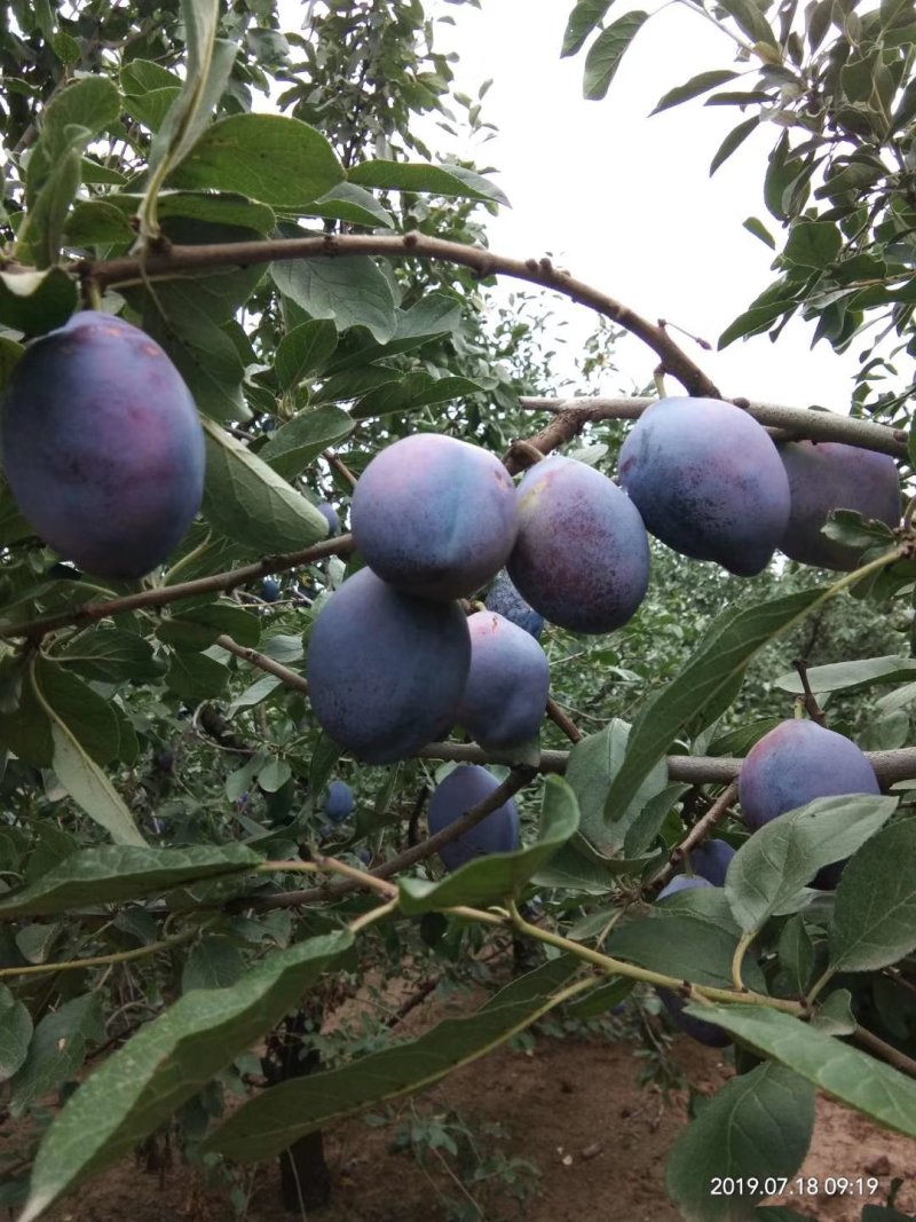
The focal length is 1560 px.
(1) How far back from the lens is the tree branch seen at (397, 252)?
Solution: 47.0cm
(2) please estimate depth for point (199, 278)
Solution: 46.9cm
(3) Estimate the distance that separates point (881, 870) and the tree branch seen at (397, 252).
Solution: 24.9cm
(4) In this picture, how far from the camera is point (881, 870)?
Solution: 50.5cm
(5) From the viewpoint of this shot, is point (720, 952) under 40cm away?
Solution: No
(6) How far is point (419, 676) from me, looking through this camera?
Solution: 51.7cm
